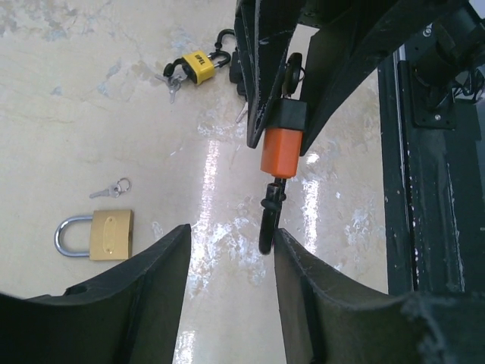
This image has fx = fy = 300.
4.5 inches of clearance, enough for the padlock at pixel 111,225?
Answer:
Yes.
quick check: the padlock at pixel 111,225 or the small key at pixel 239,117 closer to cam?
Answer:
padlock
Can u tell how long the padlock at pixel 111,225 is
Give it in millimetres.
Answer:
104
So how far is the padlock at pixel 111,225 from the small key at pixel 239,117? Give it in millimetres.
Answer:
245
